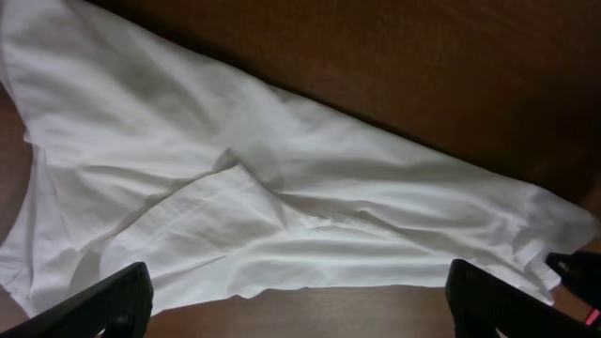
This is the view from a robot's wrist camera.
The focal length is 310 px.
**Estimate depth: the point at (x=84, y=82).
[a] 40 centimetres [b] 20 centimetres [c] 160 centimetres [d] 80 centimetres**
b

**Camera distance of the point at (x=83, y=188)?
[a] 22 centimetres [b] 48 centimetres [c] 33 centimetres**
a

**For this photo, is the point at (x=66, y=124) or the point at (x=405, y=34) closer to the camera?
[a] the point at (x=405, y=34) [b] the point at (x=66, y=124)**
b

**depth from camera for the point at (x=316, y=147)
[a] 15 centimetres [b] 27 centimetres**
b

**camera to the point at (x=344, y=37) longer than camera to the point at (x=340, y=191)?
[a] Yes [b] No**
b

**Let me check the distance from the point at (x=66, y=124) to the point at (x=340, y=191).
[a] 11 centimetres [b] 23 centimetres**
b

